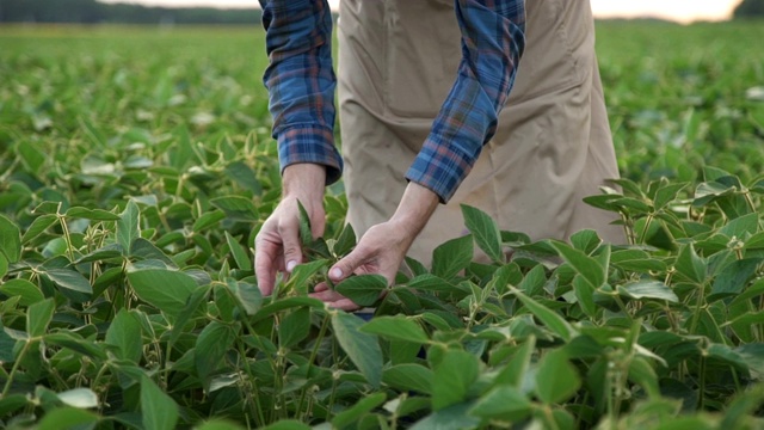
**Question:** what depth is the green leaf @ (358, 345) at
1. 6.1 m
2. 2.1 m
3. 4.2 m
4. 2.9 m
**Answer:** 2

